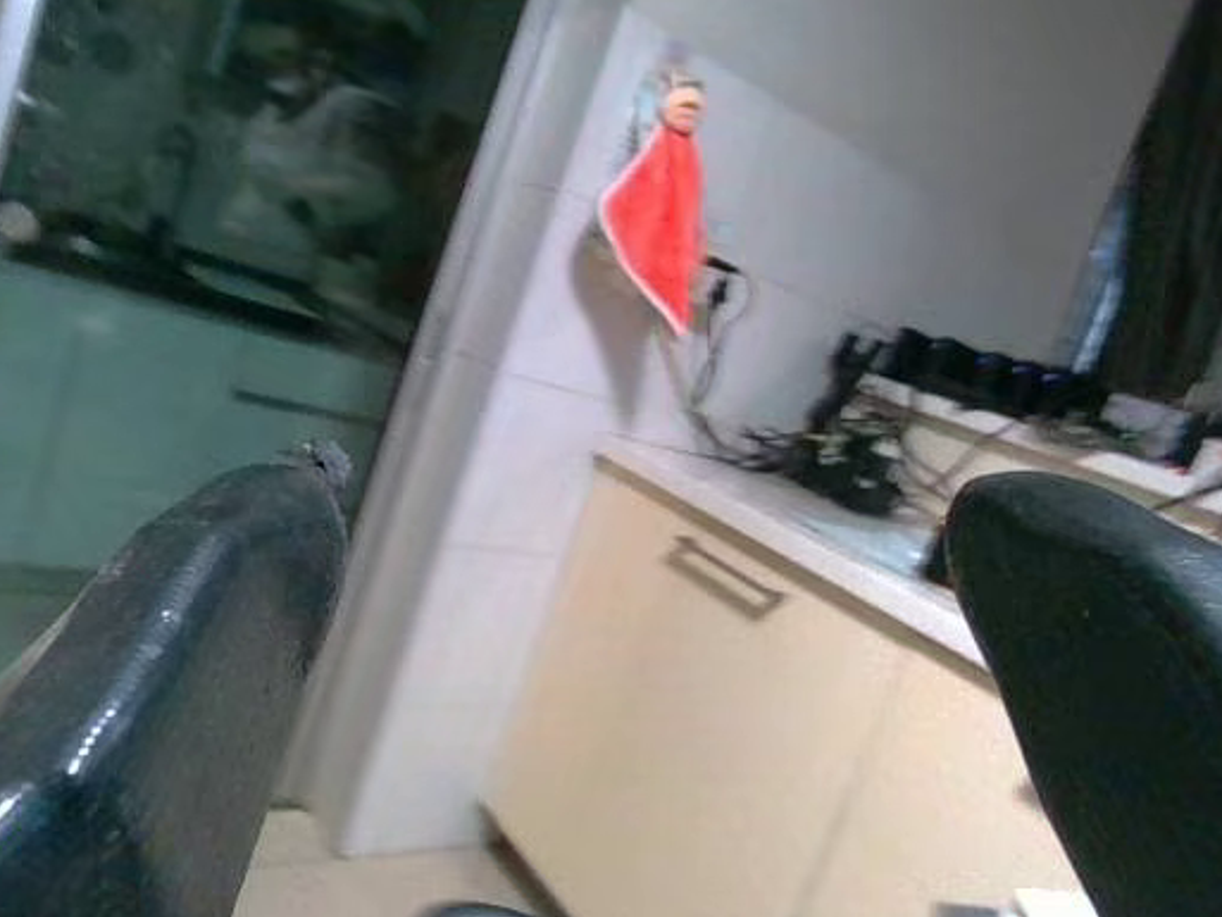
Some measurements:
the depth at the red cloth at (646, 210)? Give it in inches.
44.9 in

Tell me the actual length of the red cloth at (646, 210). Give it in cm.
19.2 cm

